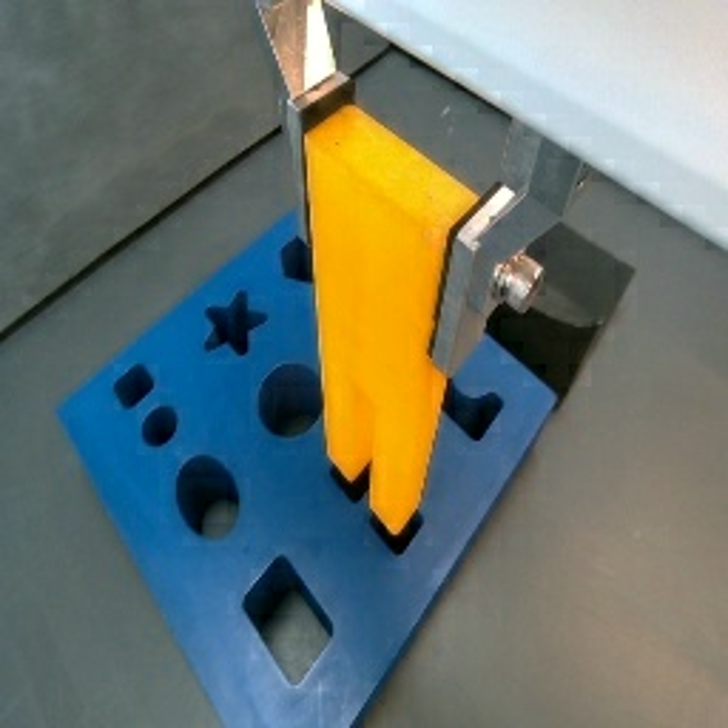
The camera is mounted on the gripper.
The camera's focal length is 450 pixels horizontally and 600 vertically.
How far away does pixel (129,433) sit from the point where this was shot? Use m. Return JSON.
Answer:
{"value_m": 0.274}
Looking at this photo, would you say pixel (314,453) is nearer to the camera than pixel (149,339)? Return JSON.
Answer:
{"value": true}
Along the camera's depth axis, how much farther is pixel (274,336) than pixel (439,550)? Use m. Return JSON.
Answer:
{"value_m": 0.067}
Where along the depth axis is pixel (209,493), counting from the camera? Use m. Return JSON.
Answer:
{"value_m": 0.293}
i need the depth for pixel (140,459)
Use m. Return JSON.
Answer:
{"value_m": 0.266}
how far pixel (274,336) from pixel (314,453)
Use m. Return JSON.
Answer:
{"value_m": 0.074}
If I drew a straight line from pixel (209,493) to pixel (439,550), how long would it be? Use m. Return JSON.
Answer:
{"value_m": 0.152}
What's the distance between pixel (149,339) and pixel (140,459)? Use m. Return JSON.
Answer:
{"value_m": 0.071}
